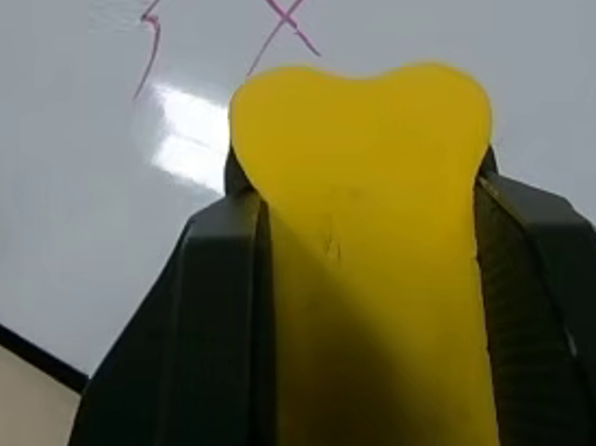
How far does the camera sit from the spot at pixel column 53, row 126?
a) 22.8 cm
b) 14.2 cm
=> a)
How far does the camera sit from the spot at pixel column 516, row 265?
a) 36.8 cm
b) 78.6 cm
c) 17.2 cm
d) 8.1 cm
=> d)
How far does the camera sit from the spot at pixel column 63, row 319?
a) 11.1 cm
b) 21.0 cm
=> b)
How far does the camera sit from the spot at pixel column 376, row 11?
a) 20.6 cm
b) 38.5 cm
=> a)
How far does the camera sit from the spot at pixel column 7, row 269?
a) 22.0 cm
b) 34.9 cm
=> a)
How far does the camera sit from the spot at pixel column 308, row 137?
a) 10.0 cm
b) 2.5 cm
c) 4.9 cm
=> a)
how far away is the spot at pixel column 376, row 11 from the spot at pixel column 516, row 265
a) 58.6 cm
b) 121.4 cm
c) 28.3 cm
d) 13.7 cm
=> d)
